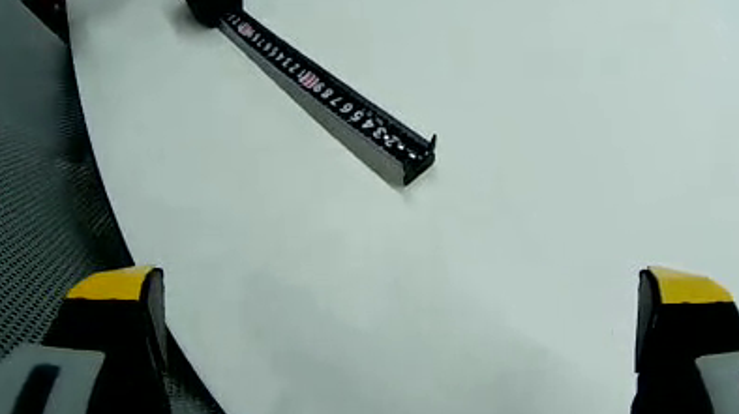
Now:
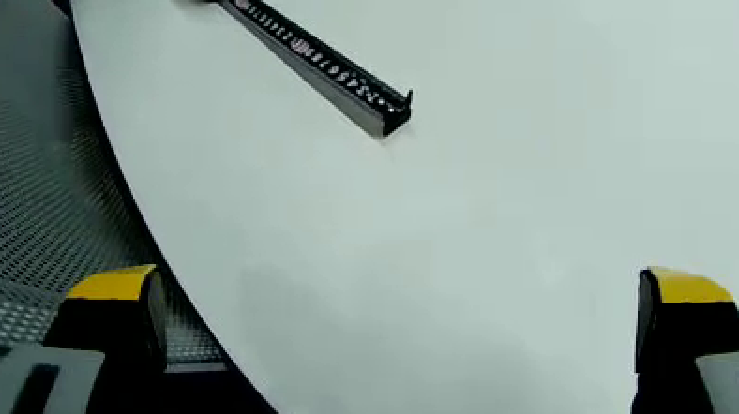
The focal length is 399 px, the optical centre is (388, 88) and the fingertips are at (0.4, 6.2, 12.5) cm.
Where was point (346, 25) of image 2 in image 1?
[358, 55]
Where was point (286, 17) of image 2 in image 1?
[292, 47]
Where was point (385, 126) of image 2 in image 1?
[406, 175]
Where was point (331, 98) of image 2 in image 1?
[344, 140]
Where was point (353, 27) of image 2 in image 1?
[365, 56]
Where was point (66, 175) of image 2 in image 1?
[56, 215]
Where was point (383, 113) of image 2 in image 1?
[403, 160]
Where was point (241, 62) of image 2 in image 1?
[245, 96]
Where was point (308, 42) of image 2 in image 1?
[317, 75]
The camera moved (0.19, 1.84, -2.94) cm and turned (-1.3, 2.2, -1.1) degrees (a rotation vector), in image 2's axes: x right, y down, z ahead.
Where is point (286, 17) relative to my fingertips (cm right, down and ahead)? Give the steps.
Match in image 1: (292, 47)
Lens distortion: small
With the camera's turn undone = (292, 47) rotated by (1.3, -2.2, 1.1) degrees = (276, 35)
Parallax in y = 35 - 17 = 18 px
Pixels from centre = 35 - 88 = -53 px
Depth = (focal length × move down - pixels from centre × move ahead) / parallax = (399 × 1.84 - (-53) × (-2.94)) / 18 = (734.16 - 155.82) / 18 = 578.34 / 18 = 32.1 cm
Right of the camera ≈ -8.5 cm
Down from the camera ≈ -5.9 cm
From the fingertips = (right, down, depth) - fingertips = (-8.5, -5.9, 32.1) - (0.4, 6.2, 12.5) = (-8.9, -12.1, 19.6) cm
Between the fingers? no
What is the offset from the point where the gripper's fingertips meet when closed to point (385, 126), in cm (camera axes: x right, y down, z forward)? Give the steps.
Match in image 1: (406, 175)
Lens distortion: small
With the camera's turn undone = (406, 175) rotated by (1.3, -2.2, 1.1) degrees = (389, 166)
Parallax in y = 166 - 126 = 40 px
Pixels from centre = 166 - 88 = 78 px
Depth = (focal length × move down - pixels from centre × move ahead) / parallax = (399 × 1.84 - 78 × (-2.94)) / 40 = (734.16 - (-229.32)) / 40 = 963.48 / 40 = 24.1 cm
Right of the camera = (x - centre x) × depth / focal length = (385 - 388) × 24.1 / 399 = -0.2 cm
Down from the camera = (y - centre y) × depth / focal length = (126 - 88) × 24.1 / 399 = 2.3 cm
From the fingertips = (right, down, depth) - fingertips = (-0.2, 2.3, 24.1) - (0.4, 6.2, 12.5) = (-0.6, -3.9, 11.6) cm
Between the fingers? no
